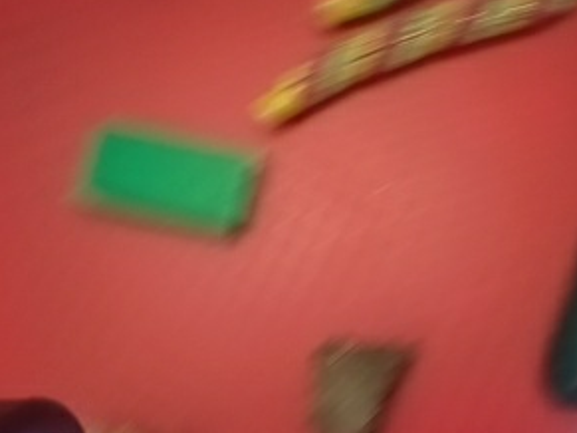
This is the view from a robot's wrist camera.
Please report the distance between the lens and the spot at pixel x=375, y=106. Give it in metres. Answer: 0.24m.
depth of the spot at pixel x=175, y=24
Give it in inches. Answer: 10in.
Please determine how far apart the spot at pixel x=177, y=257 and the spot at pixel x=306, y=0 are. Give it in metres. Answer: 0.11m.
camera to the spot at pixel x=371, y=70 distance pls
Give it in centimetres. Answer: 23cm.
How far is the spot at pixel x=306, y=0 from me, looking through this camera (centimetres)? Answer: 25cm.
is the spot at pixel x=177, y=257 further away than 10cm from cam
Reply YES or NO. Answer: YES.
